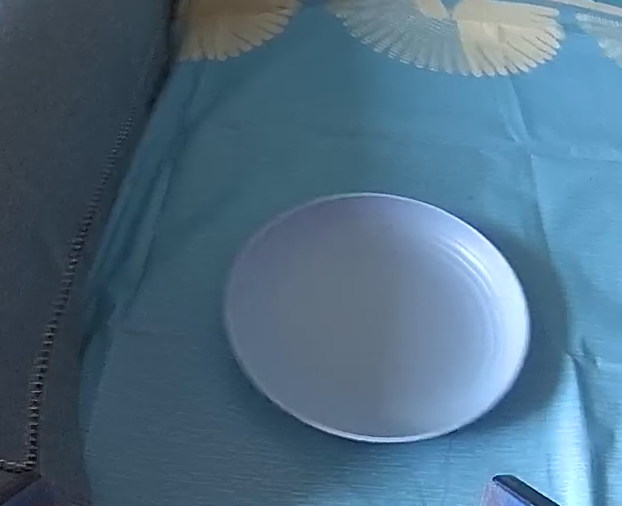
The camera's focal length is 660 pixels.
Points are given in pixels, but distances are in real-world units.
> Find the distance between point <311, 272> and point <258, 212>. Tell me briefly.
Somewhere around 7.8cm.
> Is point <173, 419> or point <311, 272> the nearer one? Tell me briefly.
That would be point <173, 419>.
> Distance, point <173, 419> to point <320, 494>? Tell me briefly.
~9.9cm
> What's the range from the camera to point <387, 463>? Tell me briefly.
It's about 36.7cm away.
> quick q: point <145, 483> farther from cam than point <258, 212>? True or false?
false
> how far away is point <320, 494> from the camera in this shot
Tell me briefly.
Maybe 35.4cm.
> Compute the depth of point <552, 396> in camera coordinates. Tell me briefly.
The camera is 39.4cm from point <552, 396>.
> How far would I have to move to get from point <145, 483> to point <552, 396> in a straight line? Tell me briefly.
Roughly 25.8cm in a straight line.
